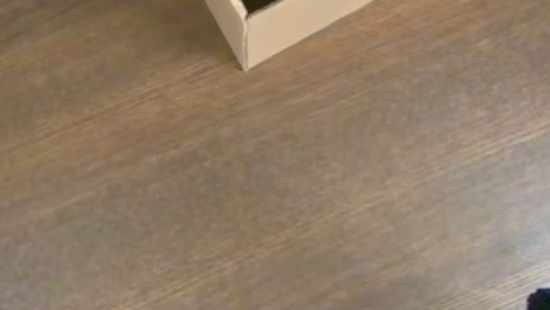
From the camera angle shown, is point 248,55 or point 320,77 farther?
point 320,77

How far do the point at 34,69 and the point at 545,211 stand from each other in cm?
29.4

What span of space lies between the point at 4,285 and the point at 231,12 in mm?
200

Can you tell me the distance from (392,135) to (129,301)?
0.558 ft

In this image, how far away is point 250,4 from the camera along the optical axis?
1.186 feet

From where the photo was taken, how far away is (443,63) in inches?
14.18

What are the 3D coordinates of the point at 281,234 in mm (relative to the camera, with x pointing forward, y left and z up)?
(351, -3, -43)

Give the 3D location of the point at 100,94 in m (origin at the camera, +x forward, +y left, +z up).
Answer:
(0.353, 0.100, 0.035)

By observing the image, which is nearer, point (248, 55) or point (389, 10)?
point (248, 55)

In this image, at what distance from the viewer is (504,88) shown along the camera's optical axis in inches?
14.19

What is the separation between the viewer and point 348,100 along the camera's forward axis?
0.357 meters

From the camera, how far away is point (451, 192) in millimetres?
356

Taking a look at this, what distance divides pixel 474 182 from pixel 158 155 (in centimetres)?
17.4

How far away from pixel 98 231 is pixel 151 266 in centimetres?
3.5

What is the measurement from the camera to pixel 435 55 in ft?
1.183

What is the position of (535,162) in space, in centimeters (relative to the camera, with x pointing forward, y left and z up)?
(35.8, -14.0, -0.3)

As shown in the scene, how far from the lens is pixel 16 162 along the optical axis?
34.9cm

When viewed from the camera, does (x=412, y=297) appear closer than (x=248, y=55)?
No

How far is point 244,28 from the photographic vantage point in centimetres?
26.9

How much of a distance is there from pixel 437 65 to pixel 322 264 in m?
0.127

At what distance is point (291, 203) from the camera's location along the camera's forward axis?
35.3cm
